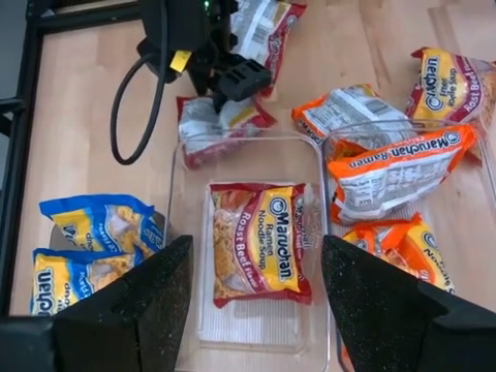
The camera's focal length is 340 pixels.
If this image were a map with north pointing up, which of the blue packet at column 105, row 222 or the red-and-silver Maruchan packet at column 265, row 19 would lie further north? the red-and-silver Maruchan packet
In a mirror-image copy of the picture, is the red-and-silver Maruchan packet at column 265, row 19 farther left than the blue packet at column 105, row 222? yes
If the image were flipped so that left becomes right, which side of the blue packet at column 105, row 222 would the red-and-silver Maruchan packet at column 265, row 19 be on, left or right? left
